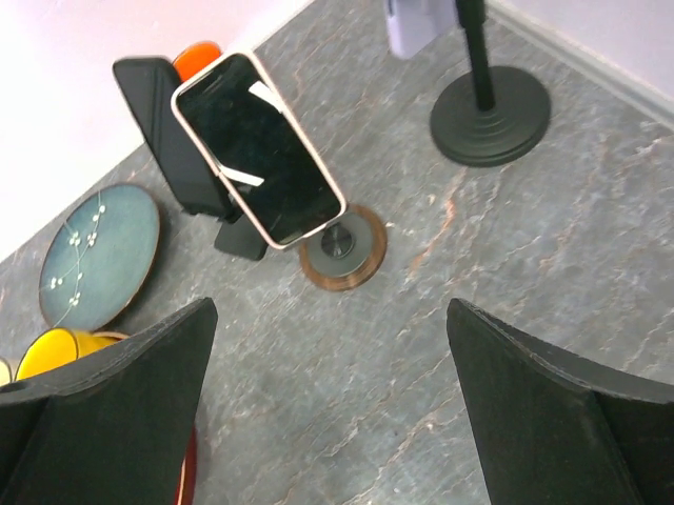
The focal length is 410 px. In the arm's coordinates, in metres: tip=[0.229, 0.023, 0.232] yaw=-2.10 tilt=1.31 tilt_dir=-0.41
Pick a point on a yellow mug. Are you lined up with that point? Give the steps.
Yellow mug: at (57, 347)
Going straight down, the gripper lands at: (443, 378)
Error right in the picture ≈ -0.361 m
Error up in the picture ≈ 0.040 m
Picture right, in the arm's axes = (cos(yaw), sin(yaw)) = (cos(-2.10), sin(-2.10)) = (-0.505, -0.863)
Picture up, in the arm's axes = (-sin(yaw), cos(yaw)) = (0.863, -0.505)
Move = error right * picture right + error up * picture up = -0.361 * (-0.505, -0.863) + 0.040 * (0.863, -0.505) = (0.217, 0.291) m
Goal = tip + move = (0.229, 0.023) + (0.217, 0.291) = (0.446, 0.314) m
Length of the move = sqrt(0.217^2 + 0.291^2) = 0.363 m
Lined up (within 0.02 m)? 0.363 >= 0.02, so no
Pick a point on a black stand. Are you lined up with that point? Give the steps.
Black stand: at (490, 116)
Going straight down, the gripper lands at: (443, 378)
Error right in the picture ≈ 0.074 m
Error up in the picture ≈ 0.231 m
Picture right, in the arm's axes = (cos(yaw), sin(yaw)) = (cos(-2.10), sin(-2.10)) = (-0.505, -0.863)
Picture up, in the arm's axes = (-sin(yaw), cos(yaw)) = (0.863, -0.505)
Move = error right * picture right + error up * picture up = 0.074 * (-0.505, -0.863) + 0.231 * (0.863, -0.505) = (0.162, -0.181) m
Goal = tip + move = (0.229, 0.023) + (0.162, -0.181) = (0.391, -0.158) m
Length of the move = sqrt(0.162^2 + (-0.181)^2) = 0.243 m
Lined up (within 0.02 m)? 0.243 >= 0.02, so no
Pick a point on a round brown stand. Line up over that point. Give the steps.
Round brown stand: at (340, 258)
Going straight down, the gripper lands at: (443, 378)
Error right in the picture ≈ -0.083 m
Error up in the picture ≈ 0.117 m
Picture right, in the arm's axes = (cos(yaw), sin(yaw)) = (cos(-2.10), sin(-2.10)) = (-0.505, -0.863)
Picture up, in the arm's axes = (-sin(yaw), cos(yaw)) = (0.863, -0.505)
Move = error right * picture right + error up * picture up = -0.083 * (-0.505, -0.863) + 0.117 * (0.863, -0.505) = (0.143, 0.013) m
Goal = tip + move = (0.229, 0.023) + (0.143, 0.013) = (0.372, 0.036) m
Length of the move = sqrt(0.143^2 + 0.013^2) = 0.144 m
Lined up already (within 0.02 m)? 0.144 >= 0.02, so no
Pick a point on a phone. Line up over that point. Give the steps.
Phone: at (230, 107)
Going straight down, the gripper lands at: (443, 378)
Error right in the picture ≈ -0.106 m
Error up in the picture ≈ 0.184 m
Picture right, in the arm's axes = (cos(yaw), sin(yaw)) = (cos(-2.10), sin(-2.10)) = (-0.505, -0.863)
Picture up, in the arm's axes = (-sin(yaw), cos(yaw)) = (0.863, -0.505)
Move = error right * picture right + error up * picture up = -0.106 * (-0.505, -0.863) + 0.184 * (0.863, -0.505) = (0.212, -0.001) m
Goal = tip + move = (0.229, 0.023) + (0.212, -0.001) = (0.441, 0.022) m
Length of the move = sqrt(0.212^2 + (-0.001)^2) = 0.212 m
Lined up already (within 0.02 m)? 0.212 >= 0.02, so no
